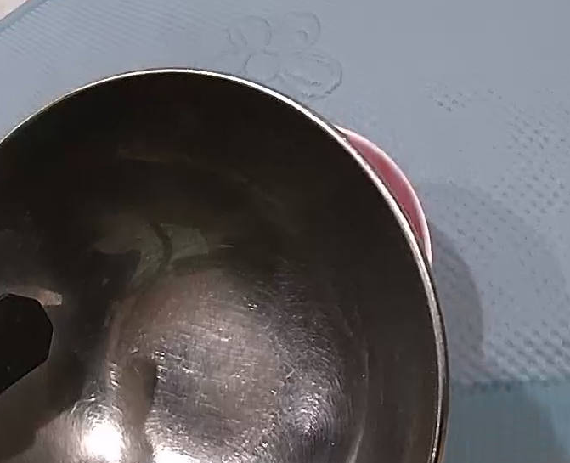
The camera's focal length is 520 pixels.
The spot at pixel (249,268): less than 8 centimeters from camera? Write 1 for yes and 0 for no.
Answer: 0
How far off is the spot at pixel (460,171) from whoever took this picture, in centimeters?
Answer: Maybe 25.6 centimeters.
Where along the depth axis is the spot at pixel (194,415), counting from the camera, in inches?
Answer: Depth: 5.4 inches.
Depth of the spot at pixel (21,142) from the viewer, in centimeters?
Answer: It's about 12.4 centimeters away.
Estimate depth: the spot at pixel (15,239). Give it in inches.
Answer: About 5.3 inches from the camera.
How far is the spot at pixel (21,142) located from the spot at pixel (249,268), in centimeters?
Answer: roughly 7.0 centimeters
